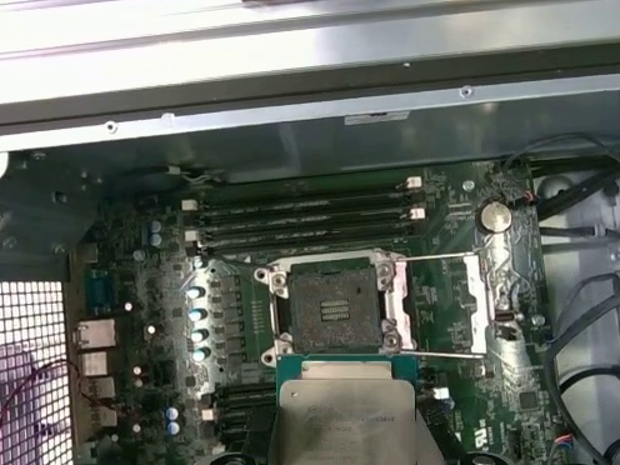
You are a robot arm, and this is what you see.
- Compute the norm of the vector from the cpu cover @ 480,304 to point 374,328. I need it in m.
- Close to 0.073 m.
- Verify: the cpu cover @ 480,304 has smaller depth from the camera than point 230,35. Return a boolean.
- True
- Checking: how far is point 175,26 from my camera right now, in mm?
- I'd estimate 375 mm.
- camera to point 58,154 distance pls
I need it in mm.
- 239 mm or so.
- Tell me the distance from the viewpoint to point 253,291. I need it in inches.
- I'd say 13.1 in.
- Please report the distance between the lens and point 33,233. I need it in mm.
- It's about 246 mm away.
